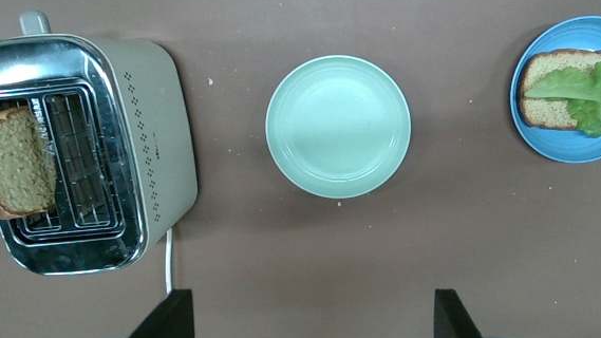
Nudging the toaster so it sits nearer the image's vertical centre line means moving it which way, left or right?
right

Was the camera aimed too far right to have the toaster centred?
yes

